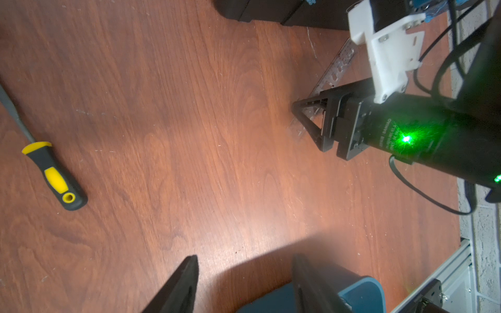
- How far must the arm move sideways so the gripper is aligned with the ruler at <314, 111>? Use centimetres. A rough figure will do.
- right: 10cm
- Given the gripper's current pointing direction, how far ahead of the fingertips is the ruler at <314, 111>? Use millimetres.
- 195mm
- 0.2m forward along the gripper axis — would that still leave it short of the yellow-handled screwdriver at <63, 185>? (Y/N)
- N
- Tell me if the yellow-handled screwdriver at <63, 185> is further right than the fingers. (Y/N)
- N
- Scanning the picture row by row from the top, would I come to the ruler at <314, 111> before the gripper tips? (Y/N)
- Y
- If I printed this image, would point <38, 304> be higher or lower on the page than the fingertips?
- lower
